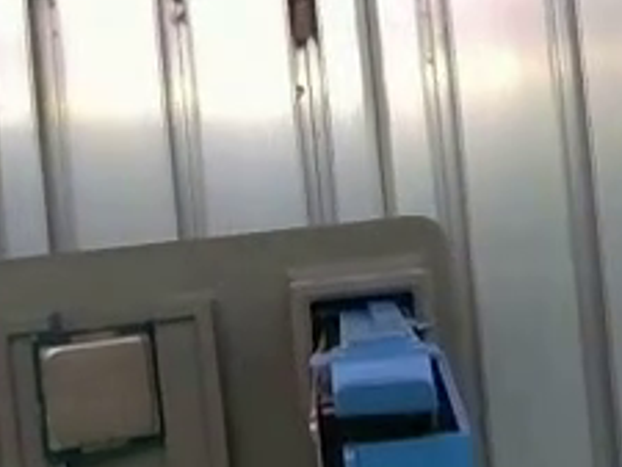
Could a parallel gripper set to 18 millimeters close around the chip?
(a) Yes (b) No
Answer: (b) No
Camera-to-grey holder range?
(a) 35 millimeters (b) 328 millimeters (c) 74 millimeters (d) 156 millimeters
Answer: (b) 328 millimeters
